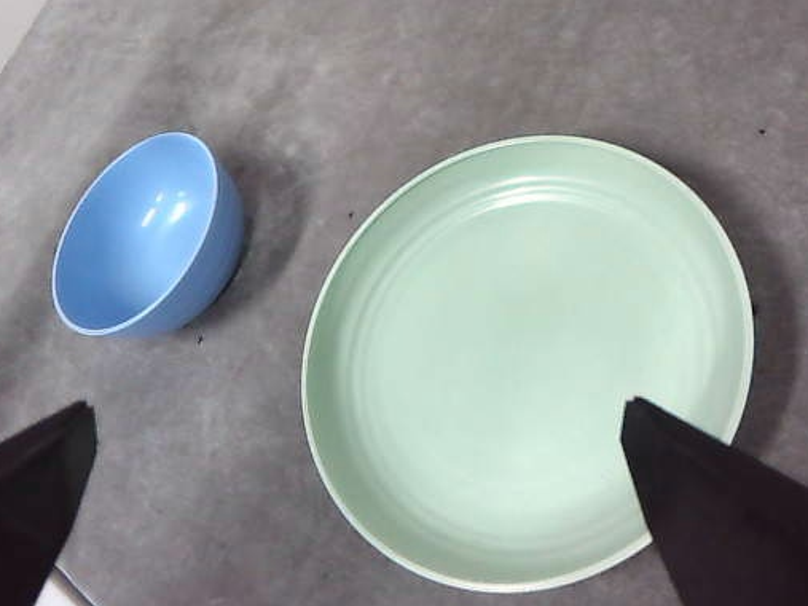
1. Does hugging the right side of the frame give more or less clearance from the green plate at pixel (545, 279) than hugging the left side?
less
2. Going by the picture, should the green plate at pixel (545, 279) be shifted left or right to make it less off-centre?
left
